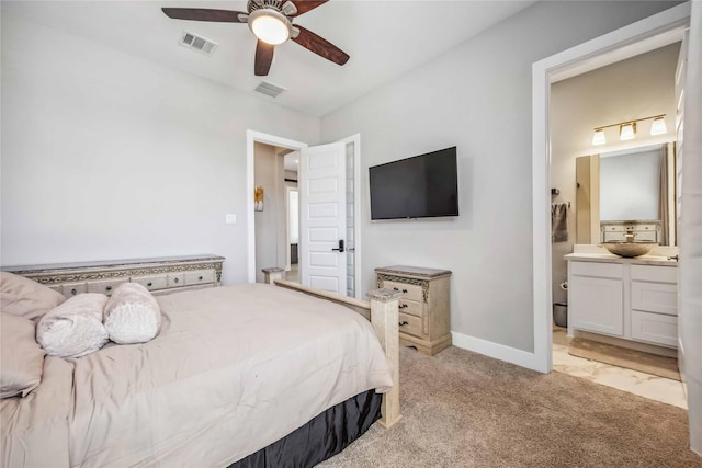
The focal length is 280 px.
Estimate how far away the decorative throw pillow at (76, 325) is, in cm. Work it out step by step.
Edge pixels: (36, 335), (108, 335)
Physical size ≈ 27.4 cm
Size in the image = 108 − 36 = 72 px
Depth = focal length × physical size ÷ size in the image = 280 × 27.4 ÷ 72 = 106.6 cm
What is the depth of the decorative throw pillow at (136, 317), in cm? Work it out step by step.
Edge pixels: (132, 282), (132, 344)
Physical size ≈ 26.4 cm
Size in the image = 344 − 282 = 62 px
Depth = focal length × physical size ÷ size in the image = 280 × 26.4 ÷ 62 = 119.2 cm
